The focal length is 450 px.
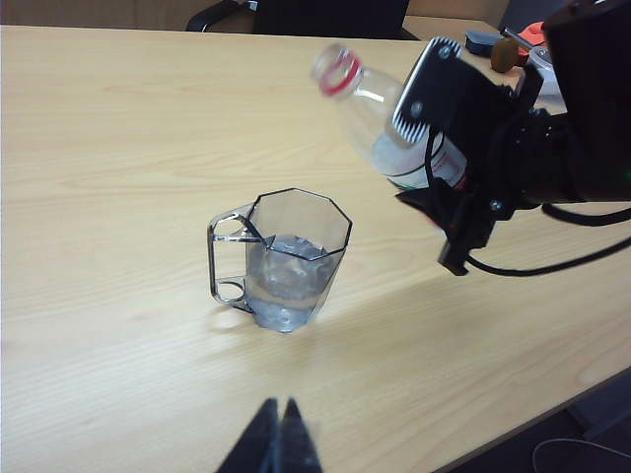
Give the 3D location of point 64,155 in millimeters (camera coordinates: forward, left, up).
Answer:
(495, 285, 91)

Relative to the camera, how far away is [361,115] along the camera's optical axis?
0.316 m

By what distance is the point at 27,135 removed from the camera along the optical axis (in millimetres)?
506

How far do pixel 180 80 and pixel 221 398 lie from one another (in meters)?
0.511

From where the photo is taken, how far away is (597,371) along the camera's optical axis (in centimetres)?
42.9

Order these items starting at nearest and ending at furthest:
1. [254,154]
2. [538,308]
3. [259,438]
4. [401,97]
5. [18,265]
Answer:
1. [259,438]
2. [401,97]
3. [18,265]
4. [538,308]
5. [254,154]

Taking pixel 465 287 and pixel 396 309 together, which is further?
pixel 465 287

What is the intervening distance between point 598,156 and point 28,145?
21.29 inches

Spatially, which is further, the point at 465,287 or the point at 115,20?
the point at 115,20

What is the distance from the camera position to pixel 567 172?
0.271m

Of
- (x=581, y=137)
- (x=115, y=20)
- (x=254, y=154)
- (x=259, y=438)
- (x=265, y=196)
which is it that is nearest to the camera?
(x=259, y=438)

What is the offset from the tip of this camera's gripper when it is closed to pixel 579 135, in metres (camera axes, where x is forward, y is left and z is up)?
(0.161, -0.154, 0.096)

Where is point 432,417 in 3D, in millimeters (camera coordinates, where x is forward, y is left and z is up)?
(358, -86, -143)

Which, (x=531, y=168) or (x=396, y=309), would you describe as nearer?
(x=531, y=168)

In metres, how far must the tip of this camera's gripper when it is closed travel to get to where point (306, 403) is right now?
0.266

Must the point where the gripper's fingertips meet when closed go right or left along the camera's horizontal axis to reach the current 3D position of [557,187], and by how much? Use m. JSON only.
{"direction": "right", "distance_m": 0.155}

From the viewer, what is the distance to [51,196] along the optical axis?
44.6 cm

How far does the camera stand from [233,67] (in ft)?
2.436

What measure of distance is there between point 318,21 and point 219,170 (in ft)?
3.164

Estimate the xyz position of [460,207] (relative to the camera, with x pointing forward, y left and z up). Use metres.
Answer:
(0.322, -0.098, 0.022)

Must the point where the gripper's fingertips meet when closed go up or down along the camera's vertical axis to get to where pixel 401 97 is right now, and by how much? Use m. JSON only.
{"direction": "up", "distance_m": 0.127}

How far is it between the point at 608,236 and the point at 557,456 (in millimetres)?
903

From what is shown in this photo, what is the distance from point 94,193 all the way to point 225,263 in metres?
0.161

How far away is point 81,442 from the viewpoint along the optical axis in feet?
0.961

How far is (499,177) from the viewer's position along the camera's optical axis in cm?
30.6

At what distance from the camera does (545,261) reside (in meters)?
0.537

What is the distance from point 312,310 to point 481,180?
169mm
